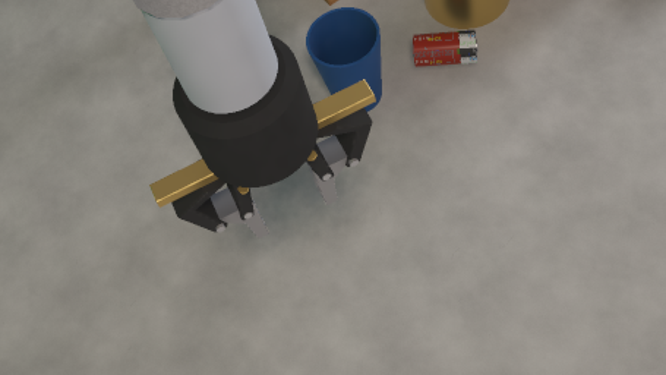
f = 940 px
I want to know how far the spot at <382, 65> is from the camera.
Estimated at 97.3 centimeters.
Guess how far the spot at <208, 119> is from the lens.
Roughly 37.9 centimeters from the viewpoint.
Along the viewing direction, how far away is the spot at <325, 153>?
The camera is 46.4 centimeters from the spot at <325, 153>.
